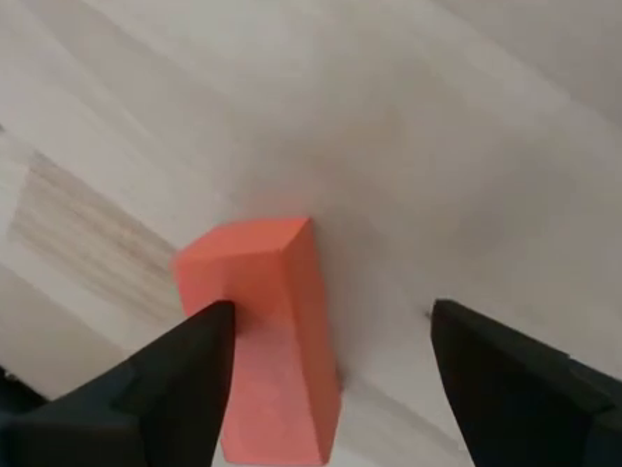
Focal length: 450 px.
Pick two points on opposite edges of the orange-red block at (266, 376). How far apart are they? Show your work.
Physical size ≈ 6.4 cm
Opposite edges: (238, 222), (283, 464)
Apparent size = √((283 - 238)² + (464 - 222)²) = 246 px
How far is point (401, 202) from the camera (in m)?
0.116
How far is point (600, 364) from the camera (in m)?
0.117
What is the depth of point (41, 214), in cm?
14.3
